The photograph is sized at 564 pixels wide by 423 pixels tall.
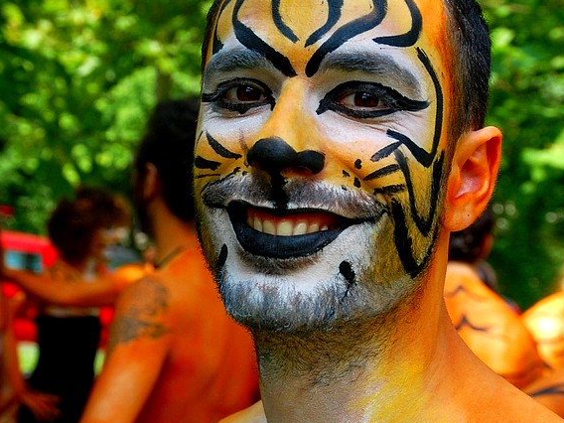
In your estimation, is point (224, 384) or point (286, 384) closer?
point (286, 384)

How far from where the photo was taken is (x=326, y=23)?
1722 millimetres

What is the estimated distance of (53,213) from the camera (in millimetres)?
5428

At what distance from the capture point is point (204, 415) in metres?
3.30

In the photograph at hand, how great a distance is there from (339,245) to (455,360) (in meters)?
0.38

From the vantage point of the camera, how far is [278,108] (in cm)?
170

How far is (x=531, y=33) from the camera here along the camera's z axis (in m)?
5.85

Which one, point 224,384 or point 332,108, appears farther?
point 224,384

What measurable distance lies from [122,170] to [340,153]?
1020 cm

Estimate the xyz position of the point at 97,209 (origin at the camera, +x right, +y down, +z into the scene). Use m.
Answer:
(-1.10, -0.01, 5.37)

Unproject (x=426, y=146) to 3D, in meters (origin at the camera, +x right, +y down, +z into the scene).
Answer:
(0.28, -0.13, 1.76)

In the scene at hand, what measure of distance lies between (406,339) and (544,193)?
232 inches

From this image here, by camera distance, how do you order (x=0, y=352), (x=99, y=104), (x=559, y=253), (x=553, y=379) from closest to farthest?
1. (x=553, y=379)
2. (x=0, y=352)
3. (x=99, y=104)
4. (x=559, y=253)

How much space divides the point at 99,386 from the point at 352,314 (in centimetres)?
173

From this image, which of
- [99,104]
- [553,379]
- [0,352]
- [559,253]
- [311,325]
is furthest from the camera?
[559,253]

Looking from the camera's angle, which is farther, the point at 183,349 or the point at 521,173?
the point at 521,173

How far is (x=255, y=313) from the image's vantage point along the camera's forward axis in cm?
166

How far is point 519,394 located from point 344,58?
2.51ft

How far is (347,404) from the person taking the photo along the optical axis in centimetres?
174

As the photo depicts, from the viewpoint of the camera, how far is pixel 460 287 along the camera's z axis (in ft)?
12.4

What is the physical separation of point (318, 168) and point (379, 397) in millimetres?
463

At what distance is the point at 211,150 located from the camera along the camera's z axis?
179 cm

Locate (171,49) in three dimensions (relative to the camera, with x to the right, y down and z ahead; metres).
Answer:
(-0.83, -1.22, 6.75)
